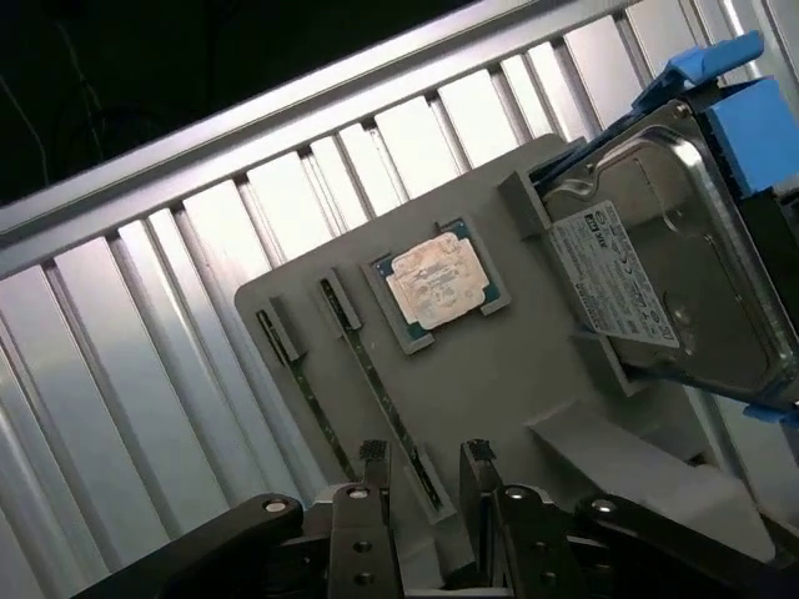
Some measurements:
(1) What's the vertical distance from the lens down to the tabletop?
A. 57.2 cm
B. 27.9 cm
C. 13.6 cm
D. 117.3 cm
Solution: B
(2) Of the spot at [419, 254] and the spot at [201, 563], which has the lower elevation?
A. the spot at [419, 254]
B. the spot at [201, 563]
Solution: A
